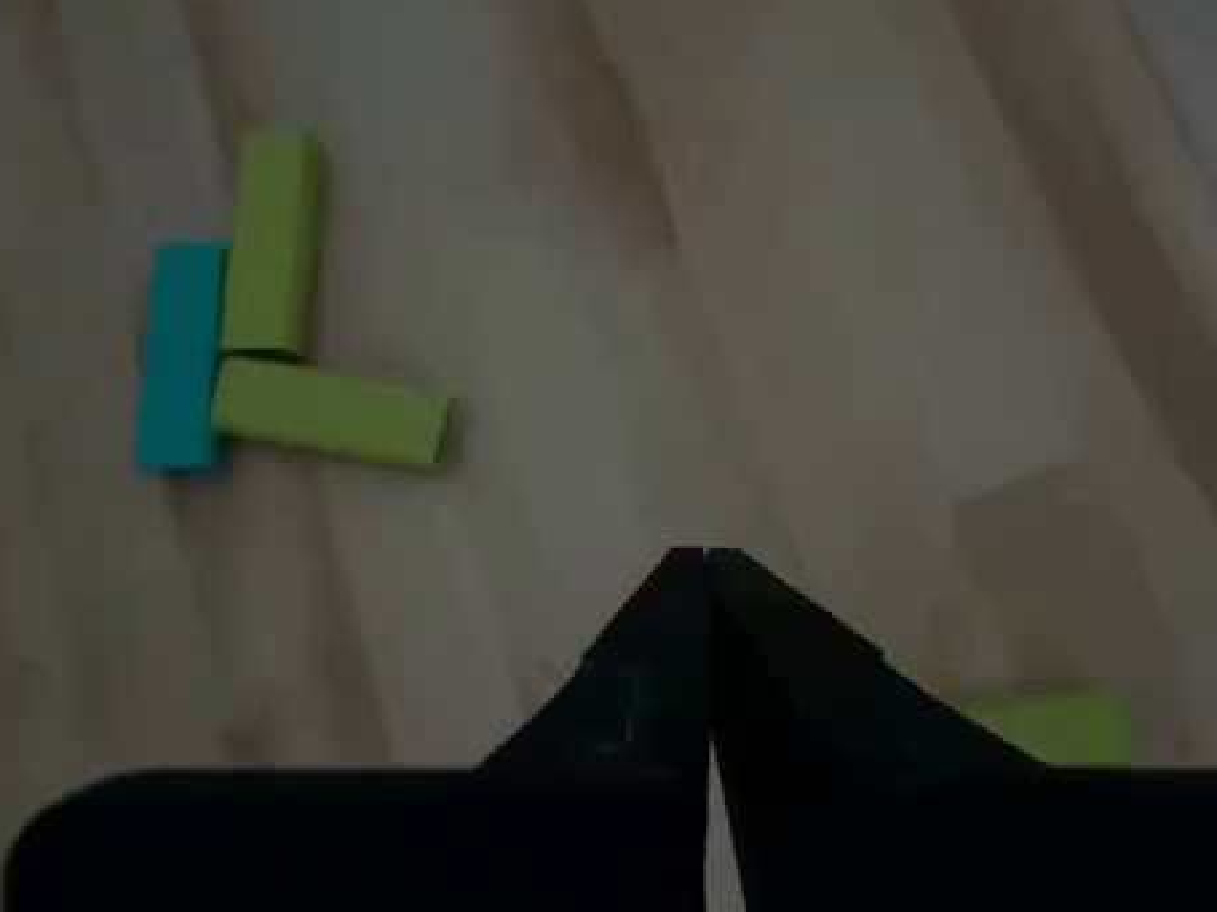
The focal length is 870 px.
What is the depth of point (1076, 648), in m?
0.245
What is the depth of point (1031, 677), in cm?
24.5
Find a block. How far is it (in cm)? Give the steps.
Pixel: (287, 405)
Edge pixels: (323, 451), (338, 374)
Size in pixels = sqrt((338 - 323)**2 + (451 - 374)**2) = 78 px
Actual size ~ 2.4 cm
Depth = focal length * actual size / size in pixels = 870 * 2.4 / 78 = 26.8 cm
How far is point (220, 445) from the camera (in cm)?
27.8
